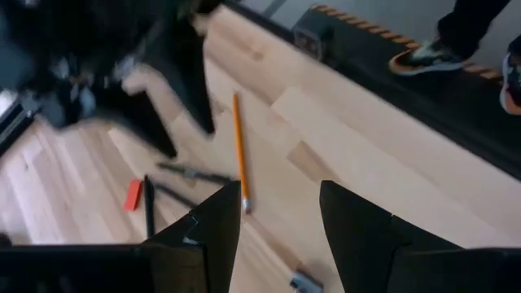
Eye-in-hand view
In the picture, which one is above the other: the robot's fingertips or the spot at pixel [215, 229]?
The robot's fingertips appear above the spot at pixel [215, 229] in the picture.
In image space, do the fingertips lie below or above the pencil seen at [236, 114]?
The fingertips appear below the pencil seen at [236, 114] in the shot.
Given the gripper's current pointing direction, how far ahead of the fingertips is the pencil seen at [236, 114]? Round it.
It's 29 centimeters.
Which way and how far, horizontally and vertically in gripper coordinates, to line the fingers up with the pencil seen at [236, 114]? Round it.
The gripper should go 5 centimeters to the left and 3 centimeters down.
